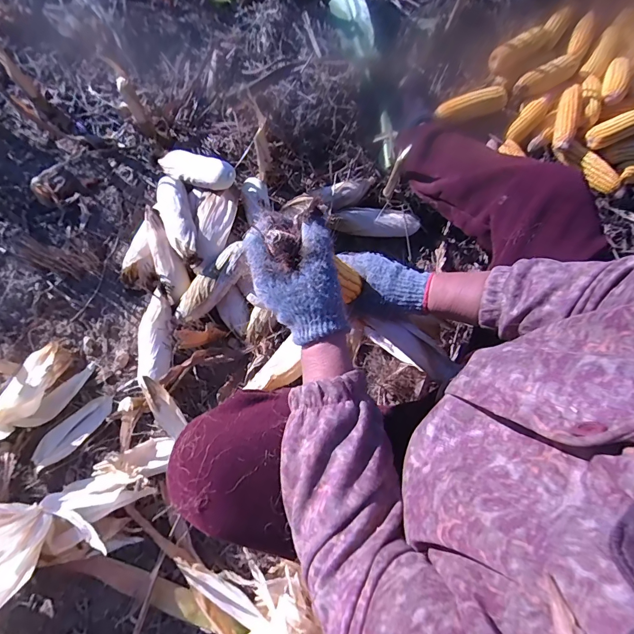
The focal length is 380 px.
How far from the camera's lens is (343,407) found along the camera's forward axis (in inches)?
13.84

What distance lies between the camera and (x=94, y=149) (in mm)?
936

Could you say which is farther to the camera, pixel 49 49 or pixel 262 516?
pixel 49 49

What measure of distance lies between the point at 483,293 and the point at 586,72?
1.007 m

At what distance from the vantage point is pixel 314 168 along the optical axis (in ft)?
3.030

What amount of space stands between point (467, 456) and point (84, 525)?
26.16 inches

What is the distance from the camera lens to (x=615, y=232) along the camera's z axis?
93.0 centimetres

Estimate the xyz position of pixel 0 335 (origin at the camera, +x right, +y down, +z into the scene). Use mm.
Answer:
(-715, 43, 843)

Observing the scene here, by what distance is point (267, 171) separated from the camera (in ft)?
3.003

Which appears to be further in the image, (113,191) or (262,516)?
(113,191)

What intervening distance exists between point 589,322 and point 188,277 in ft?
2.419

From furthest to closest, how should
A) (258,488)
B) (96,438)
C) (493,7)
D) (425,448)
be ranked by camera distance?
1. (493,7)
2. (96,438)
3. (258,488)
4. (425,448)

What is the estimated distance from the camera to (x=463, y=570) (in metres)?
0.234

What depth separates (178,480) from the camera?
367 mm

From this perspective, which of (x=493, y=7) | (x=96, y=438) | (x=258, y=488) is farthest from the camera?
(x=493, y=7)

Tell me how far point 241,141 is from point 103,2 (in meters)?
0.568

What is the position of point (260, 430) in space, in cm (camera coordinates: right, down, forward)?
(-6.0, 12.0, 39.8)

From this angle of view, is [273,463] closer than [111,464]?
Yes

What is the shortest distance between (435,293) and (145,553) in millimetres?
744

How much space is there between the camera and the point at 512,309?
42.3 centimetres

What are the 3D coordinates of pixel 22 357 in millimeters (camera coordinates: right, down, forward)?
(-668, 93, 848)

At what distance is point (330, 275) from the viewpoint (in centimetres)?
36.3

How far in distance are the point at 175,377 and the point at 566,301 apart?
0.645 meters
